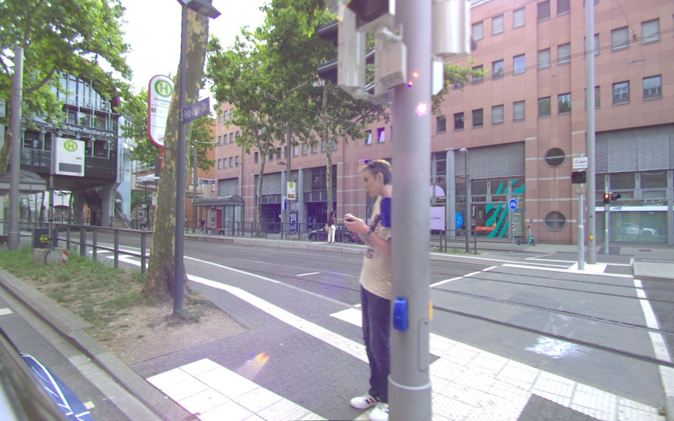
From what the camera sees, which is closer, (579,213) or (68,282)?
(68,282)

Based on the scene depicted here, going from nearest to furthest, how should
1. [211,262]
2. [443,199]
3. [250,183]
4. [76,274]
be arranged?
[76,274], [211,262], [443,199], [250,183]

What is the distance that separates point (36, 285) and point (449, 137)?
26.0 meters

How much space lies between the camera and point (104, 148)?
35673 mm

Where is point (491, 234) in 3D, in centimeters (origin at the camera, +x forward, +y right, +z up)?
(2518, 1146, -177)

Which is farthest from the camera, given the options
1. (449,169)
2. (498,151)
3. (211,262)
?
(449,169)

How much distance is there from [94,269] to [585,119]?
2590 centimetres

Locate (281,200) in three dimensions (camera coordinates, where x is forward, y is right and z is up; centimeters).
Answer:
(4022, -583, 95)

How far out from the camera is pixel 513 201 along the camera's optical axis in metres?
20.6

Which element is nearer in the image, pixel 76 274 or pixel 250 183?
pixel 76 274

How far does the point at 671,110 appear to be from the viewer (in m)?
19.1

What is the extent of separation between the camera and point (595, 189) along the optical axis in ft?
70.3

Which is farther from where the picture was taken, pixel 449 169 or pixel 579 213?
pixel 449 169

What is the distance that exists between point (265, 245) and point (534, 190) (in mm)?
17834

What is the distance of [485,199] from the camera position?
2904 centimetres

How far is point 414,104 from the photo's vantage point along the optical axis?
6.90ft

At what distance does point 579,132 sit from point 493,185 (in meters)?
5.88

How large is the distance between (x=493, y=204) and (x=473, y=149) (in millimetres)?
4242

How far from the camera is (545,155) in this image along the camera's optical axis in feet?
76.1

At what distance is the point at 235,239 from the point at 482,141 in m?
18.6

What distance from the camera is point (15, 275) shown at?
8.07 meters

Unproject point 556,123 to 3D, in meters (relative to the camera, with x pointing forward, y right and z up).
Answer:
(22.69, 14.59, 5.43)

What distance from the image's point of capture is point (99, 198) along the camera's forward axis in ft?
137
